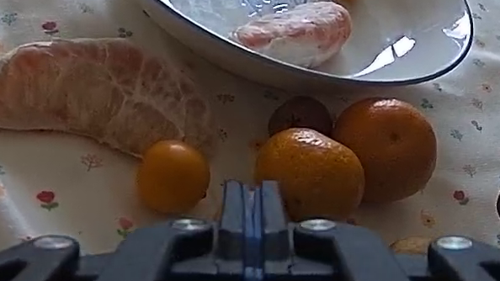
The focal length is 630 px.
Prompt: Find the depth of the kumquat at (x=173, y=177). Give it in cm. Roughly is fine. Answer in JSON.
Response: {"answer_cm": 20}

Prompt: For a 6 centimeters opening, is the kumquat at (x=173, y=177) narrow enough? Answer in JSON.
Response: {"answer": true}

